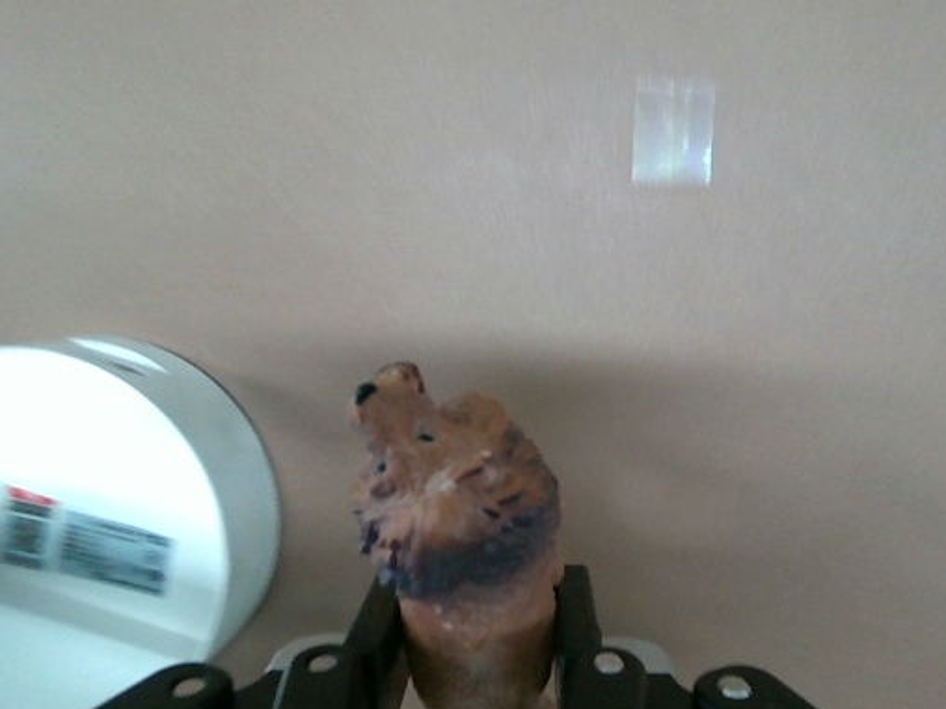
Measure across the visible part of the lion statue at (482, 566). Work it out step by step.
Actual size ≈ 3.4 cm
Opposite edges: (378, 572), (561, 563)
Apparent size = √((561 − 378)² + (572 − 563)²) = 183 px
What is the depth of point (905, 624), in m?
0.225
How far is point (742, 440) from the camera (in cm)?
22.4
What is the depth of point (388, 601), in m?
0.141
